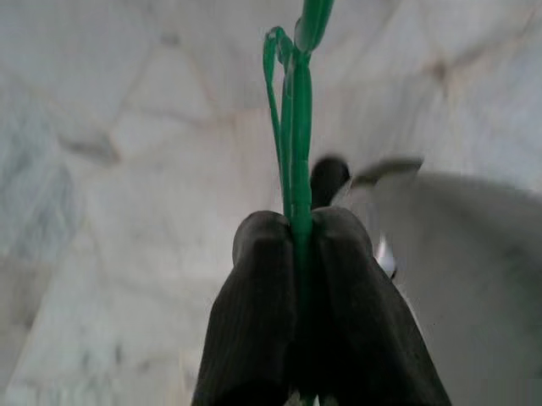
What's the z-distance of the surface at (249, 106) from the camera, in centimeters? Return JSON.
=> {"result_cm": 58.0}
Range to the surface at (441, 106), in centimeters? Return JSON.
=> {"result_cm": 57.1}
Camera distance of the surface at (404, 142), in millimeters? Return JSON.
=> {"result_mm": 579}
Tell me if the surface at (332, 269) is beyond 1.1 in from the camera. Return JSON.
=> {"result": true}
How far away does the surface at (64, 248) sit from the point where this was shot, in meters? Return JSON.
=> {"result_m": 0.640}
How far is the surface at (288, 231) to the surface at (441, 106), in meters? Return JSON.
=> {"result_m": 0.590}
